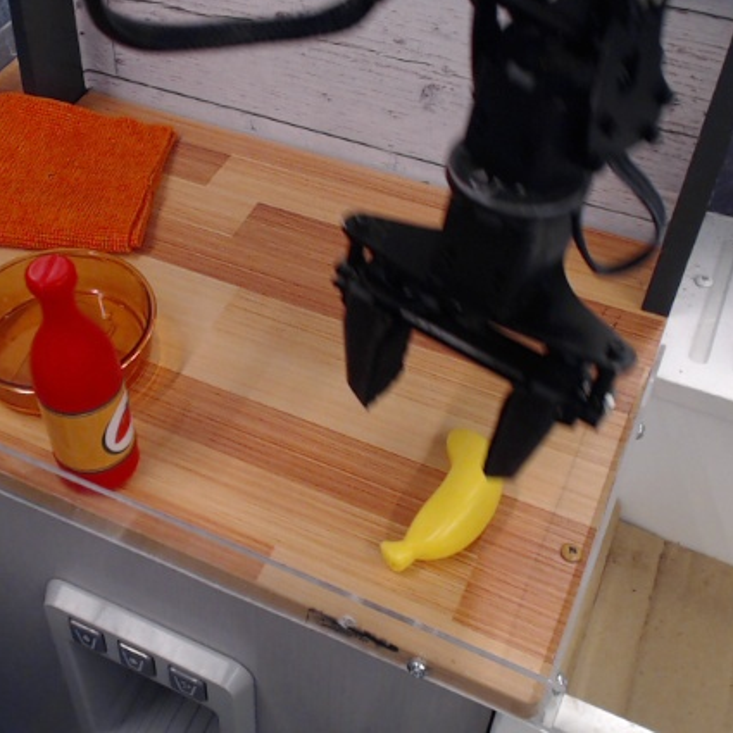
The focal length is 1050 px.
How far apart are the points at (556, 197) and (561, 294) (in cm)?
5.0
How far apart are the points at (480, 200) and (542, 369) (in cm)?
6.5
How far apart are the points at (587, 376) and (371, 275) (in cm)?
7.8
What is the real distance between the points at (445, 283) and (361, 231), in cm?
3.7
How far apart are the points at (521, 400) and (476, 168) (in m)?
0.078
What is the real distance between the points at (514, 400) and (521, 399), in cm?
0.3
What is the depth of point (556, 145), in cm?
28.4
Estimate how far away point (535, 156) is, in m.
0.286
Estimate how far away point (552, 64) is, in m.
0.283
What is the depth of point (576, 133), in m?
0.287
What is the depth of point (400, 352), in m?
0.390
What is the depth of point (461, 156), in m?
0.308
